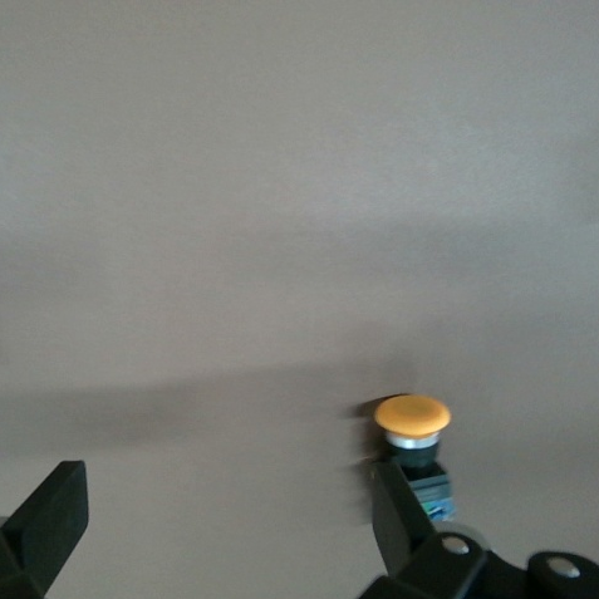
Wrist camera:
What length does the orange button have?
Taking its longest dimension, the orange button measures about 40 millimetres.
Tell me the distance from the viewpoint to the orange button.
The orange button sits 265 millimetres from the camera.
